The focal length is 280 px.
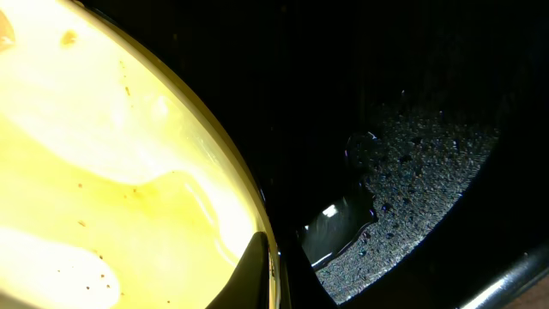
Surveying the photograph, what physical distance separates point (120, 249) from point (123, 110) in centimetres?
6.1

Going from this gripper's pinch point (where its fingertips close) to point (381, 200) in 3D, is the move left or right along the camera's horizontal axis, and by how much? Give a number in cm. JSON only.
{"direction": "right", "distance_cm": 3.5}

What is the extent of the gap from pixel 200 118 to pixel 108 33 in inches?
1.28

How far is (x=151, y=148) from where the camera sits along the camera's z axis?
0.287 feet

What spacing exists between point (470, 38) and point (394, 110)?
2.3 centimetres

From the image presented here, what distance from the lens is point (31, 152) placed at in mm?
97

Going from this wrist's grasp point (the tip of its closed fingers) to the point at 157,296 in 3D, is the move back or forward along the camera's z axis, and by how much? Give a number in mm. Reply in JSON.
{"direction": "forward", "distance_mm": 21}

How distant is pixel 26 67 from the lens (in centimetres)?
8.2

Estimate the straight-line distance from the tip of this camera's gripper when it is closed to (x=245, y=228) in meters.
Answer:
0.01

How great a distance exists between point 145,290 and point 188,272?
0.02 meters

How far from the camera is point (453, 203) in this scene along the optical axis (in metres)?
0.09

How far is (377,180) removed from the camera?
8.5 centimetres

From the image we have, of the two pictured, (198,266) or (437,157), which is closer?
(437,157)

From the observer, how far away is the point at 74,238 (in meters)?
0.11

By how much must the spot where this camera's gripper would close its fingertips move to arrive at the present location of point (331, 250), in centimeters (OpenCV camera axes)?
(2.2, 0.0, 0.6)

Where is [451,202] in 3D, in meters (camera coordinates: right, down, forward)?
(0.055, 0.015, 0.084)

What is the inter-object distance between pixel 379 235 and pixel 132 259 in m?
0.10

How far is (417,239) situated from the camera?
93mm

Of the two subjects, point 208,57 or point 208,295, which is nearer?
point 208,57

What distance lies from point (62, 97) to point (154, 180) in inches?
1.47

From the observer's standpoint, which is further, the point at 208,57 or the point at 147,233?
the point at 147,233

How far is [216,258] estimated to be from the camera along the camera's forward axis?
104 millimetres

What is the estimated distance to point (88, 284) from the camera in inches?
4.86

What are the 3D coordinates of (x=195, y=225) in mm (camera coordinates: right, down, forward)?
(-27, 26, 99)

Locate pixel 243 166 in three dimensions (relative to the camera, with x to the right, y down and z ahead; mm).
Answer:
(-9, 4, 86)
